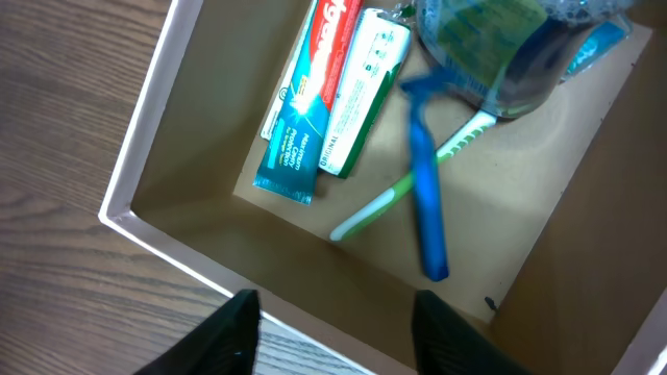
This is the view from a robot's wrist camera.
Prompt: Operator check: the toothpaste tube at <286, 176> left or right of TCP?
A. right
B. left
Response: B

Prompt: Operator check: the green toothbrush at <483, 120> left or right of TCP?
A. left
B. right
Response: B

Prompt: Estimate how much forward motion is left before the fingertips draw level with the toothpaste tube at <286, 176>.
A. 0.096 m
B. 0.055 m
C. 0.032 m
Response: A

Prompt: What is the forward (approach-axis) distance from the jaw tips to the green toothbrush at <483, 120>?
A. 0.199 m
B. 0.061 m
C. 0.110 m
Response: C

